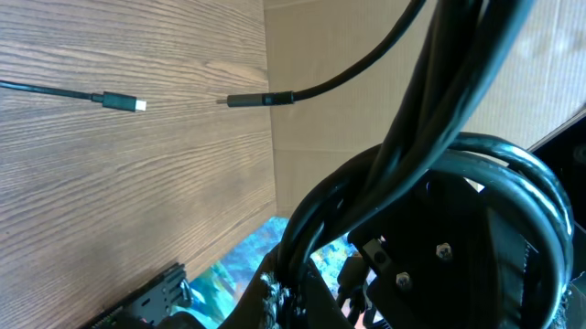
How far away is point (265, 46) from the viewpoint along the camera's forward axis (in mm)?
799

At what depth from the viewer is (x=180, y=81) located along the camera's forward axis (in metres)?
0.54

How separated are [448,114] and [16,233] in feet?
1.47

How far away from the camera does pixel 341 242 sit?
87.2 centimetres

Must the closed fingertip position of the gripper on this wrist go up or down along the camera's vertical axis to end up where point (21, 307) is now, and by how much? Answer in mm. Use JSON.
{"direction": "down", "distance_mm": 131}

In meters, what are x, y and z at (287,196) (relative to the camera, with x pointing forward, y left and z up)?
(0.897, 0.021, -0.094)

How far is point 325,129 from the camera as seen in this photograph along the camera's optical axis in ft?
2.61

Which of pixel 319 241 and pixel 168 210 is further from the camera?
pixel 168 210

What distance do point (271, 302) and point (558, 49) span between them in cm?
76.8

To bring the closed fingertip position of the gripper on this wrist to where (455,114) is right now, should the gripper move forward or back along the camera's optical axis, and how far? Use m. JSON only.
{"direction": "back", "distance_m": 0.034}

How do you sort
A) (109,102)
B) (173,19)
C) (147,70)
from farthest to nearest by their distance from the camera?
(173,19) > (147,70) > (109,102)

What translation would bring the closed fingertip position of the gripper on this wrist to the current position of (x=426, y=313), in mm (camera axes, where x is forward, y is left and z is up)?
(26, -55, -28)

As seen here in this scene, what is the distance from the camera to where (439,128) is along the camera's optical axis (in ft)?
0.20

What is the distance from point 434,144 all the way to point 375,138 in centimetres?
70.9

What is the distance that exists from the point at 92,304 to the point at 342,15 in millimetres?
746

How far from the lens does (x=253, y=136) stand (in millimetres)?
771

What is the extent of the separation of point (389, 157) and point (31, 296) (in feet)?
1.51

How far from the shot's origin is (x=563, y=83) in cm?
58.0

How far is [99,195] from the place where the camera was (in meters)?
0.42

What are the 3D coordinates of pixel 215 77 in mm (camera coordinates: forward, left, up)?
(627, 165, 185)

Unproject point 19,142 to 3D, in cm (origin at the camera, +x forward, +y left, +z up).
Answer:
(33.1, 30.8, 2.6)

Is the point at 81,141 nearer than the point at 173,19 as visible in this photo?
Yes

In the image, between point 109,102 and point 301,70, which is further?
point 301,70

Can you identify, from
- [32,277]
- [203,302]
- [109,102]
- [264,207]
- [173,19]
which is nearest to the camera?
[32,277]

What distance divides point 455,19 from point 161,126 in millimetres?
518

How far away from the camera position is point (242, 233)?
0.75 metres

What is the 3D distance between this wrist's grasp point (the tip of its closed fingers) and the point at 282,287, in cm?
1.5
